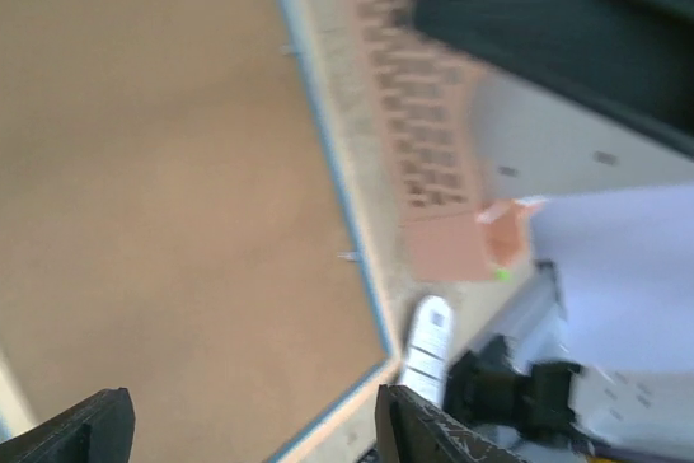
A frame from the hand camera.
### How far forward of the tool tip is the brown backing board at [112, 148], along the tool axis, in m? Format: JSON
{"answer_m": 0.232}

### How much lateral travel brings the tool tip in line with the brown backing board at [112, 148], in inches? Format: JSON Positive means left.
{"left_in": 4.1}

